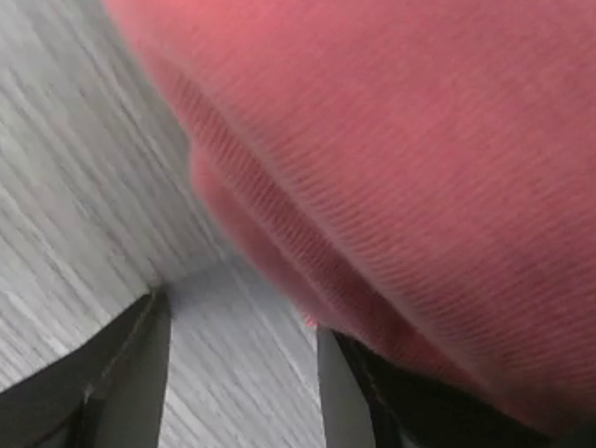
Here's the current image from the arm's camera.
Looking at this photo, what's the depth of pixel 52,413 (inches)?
Somewhere near 3.1 in.

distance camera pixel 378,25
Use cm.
The camera is 8.0 cm from pixel 378,25.

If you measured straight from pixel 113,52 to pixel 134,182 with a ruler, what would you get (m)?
About 0.026 m apart.

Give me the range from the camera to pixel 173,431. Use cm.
Approximately 17.5 cm.

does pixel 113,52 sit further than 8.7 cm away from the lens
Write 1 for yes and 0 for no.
1

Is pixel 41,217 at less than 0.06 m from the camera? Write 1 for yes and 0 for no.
0

